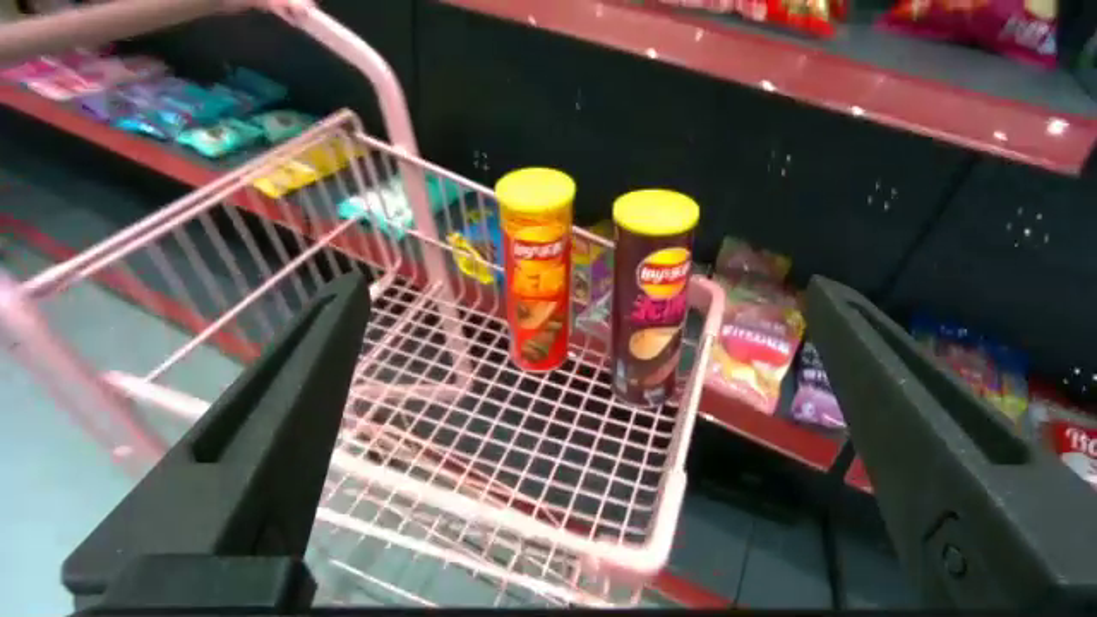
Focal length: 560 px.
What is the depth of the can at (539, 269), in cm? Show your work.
Physical size ≈ 6.2 cm
Edges: (504, 269), (569, 269)
Size in the image = 569 - 504 = 65 px
Distance = focal length * physical size / size in the image = 560 * 6.2 / 65 = 53.4 cm
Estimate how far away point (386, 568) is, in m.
1.03
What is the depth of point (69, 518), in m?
1.06
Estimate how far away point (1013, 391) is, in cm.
74.8
